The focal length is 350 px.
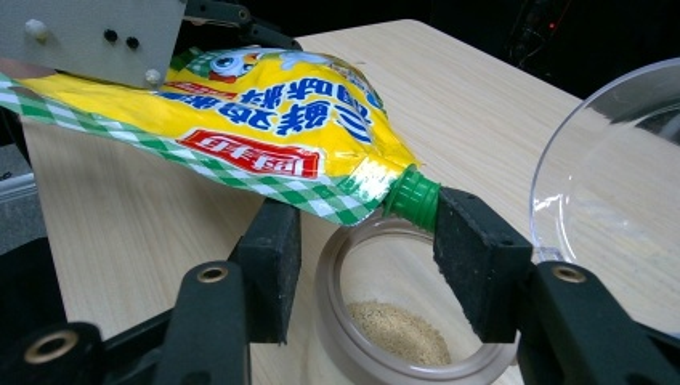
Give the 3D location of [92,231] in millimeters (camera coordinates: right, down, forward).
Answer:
(-175, 27, 246)

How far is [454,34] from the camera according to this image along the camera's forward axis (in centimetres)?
158.8

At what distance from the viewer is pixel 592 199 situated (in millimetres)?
131

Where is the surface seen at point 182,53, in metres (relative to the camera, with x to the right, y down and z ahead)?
(-0.092, -0.082, 0.203)

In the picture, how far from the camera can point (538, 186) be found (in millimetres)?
139

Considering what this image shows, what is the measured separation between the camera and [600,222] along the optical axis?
0.422ft

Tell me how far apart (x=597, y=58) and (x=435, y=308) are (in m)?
1.892

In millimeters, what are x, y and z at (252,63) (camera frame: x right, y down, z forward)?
(-45, -68, 181)

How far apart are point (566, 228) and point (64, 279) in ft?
0.912

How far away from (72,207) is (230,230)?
12.0 cm

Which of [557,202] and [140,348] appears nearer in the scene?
[140,348]

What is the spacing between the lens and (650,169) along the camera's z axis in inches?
4.71

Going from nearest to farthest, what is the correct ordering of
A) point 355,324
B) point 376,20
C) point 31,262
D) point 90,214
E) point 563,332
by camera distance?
point 563,332 → point 355,324 → point 90,214 → point 31,262 → point 376,20

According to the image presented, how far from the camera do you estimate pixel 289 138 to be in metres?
0.115

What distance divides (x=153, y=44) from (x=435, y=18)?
1.653 meters

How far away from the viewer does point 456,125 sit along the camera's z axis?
0.396m

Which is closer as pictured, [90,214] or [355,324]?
[355,324]

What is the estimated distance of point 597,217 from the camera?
130 mm

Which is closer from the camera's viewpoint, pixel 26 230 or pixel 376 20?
pixel 26 230

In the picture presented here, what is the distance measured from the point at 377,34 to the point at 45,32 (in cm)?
51.8

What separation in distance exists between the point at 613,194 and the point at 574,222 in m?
0.016

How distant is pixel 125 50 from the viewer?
136 mm

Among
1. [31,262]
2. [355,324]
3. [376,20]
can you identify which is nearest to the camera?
[355,324]
